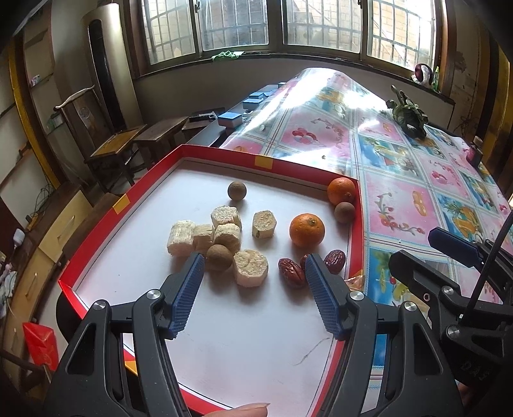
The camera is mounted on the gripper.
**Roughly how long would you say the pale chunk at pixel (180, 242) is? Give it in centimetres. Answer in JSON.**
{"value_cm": 3.2}

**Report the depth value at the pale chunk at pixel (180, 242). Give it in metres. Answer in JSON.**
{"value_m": 0.158}

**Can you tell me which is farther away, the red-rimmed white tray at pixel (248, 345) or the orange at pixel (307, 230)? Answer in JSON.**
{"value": "orange"}

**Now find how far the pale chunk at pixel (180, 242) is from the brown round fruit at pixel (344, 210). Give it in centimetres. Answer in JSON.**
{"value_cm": 16.3}

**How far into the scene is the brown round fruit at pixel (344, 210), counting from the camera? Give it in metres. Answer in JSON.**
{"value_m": 0.192}

